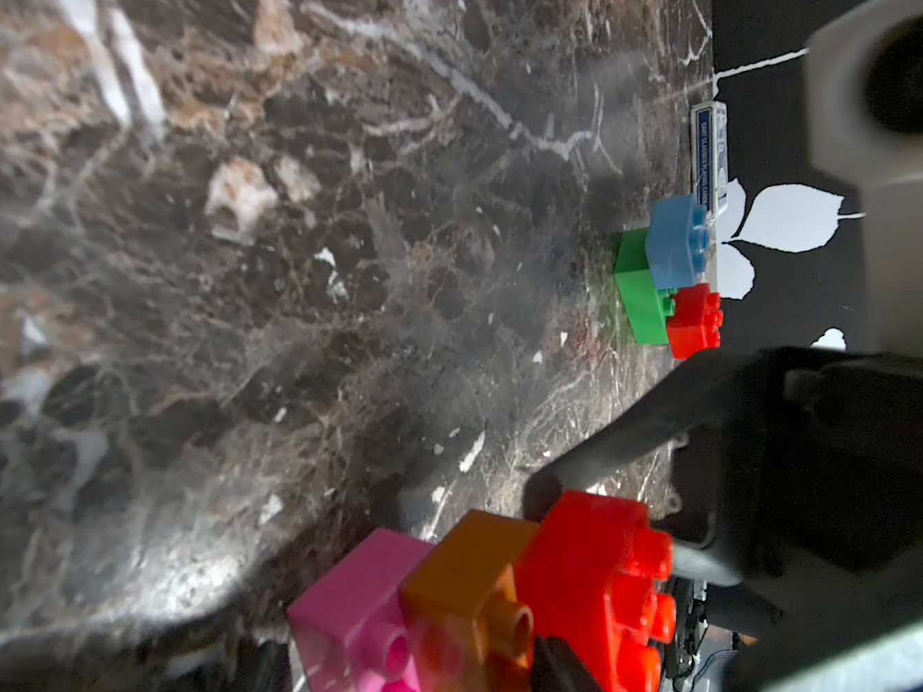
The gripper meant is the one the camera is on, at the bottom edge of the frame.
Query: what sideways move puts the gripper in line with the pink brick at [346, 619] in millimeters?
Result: left: 11
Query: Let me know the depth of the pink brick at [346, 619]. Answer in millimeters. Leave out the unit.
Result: 94
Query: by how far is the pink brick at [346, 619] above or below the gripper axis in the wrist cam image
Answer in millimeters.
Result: up: 8
